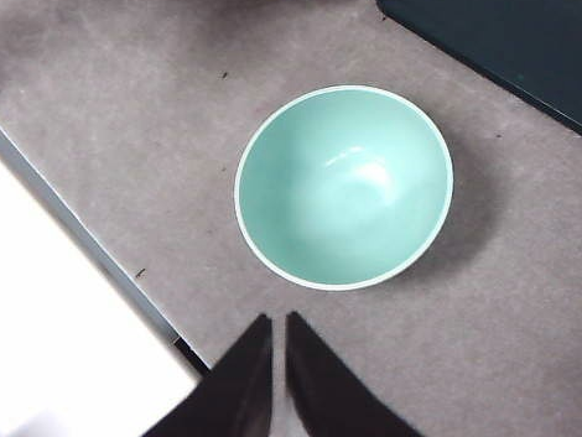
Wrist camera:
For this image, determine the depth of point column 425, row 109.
36.6 centimetres
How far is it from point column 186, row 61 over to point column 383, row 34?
15.1 centimetres
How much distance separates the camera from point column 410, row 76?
37.6 centimetres
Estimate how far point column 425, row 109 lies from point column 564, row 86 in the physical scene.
8.1 centimetres
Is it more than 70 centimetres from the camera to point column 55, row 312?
no
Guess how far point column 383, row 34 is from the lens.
39.0 centimetres
